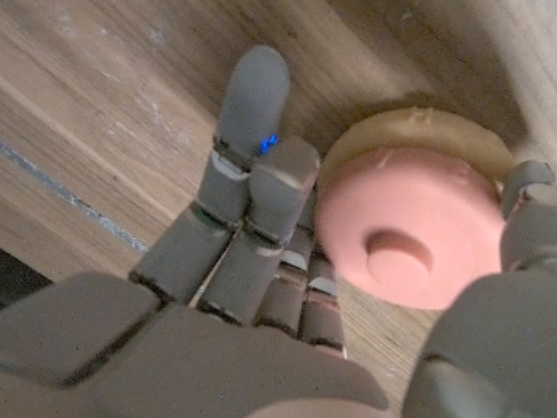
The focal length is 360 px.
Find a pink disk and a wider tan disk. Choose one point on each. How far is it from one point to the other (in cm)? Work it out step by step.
Pink disk: at (412, 238), depth: about 12.9 cm
Wider tan disk: at (420, 131), depth: about 12.2 cm
Difference in the image plane: about 3.4 cm
Depth difference = 12.9 - 12.2 = 0.7 cm
Total distance = sqrt(difference in the image plane^2 + depth difference^2) = sqrt(3.4^2 + 0.7^2) = 3.5 cm
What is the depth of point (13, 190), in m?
0.324
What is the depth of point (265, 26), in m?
0.139
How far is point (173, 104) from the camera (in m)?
0.184
